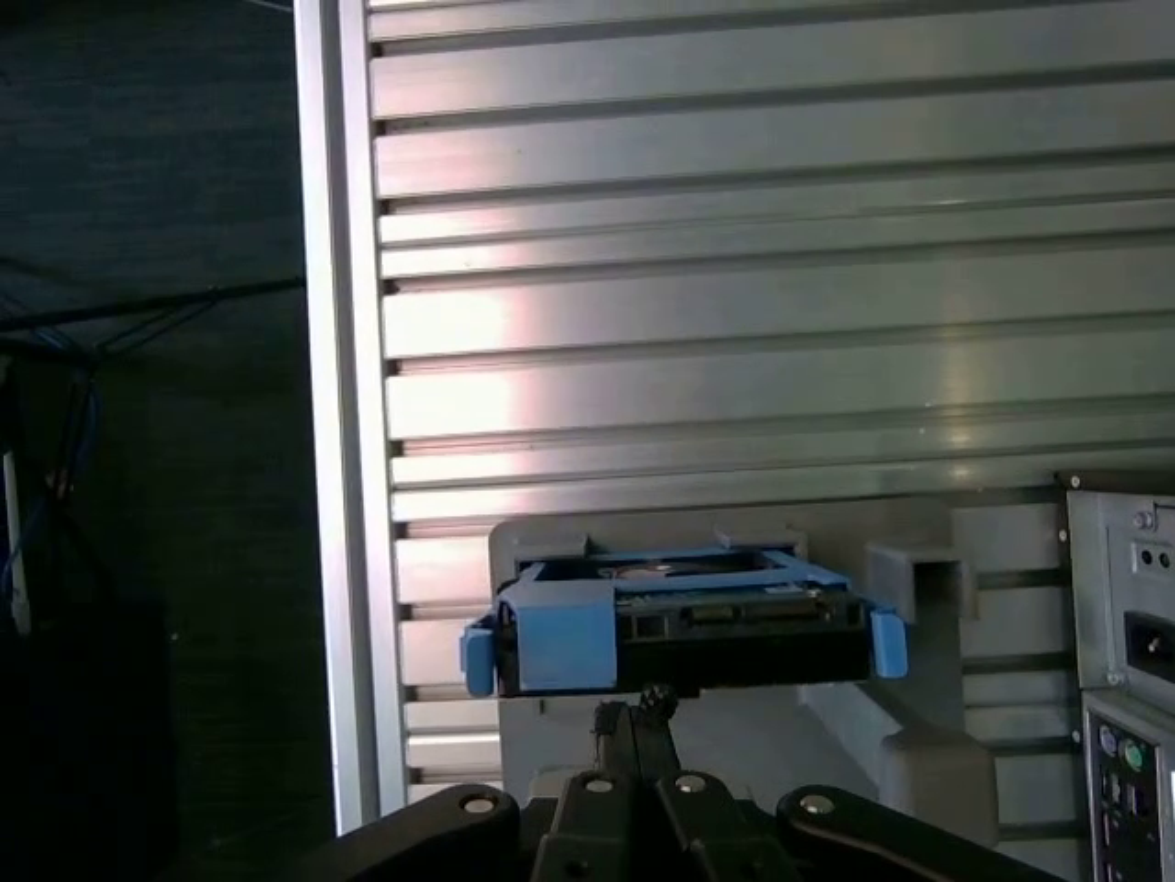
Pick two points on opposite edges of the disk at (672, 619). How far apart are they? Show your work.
Real size ≈ 11.4 cm
Opposite edges: (466, 628), (895, 611)
Apparent size = sqrt((895 - 466)^2 + (628 - 611)^2) = 429 px
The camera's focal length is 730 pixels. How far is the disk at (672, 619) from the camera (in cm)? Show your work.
Distance from the camera = focal length * real size / apparent size = 730 * 11.4 / 429 = 19.4 cm
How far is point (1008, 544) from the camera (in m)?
0.343
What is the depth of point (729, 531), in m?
0.338
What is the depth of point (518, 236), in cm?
35.5
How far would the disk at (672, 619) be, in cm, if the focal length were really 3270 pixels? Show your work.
Distance from the camera = focal length * real size / apparent size = 3270 * 11.4 / 429 = 86.9 cm
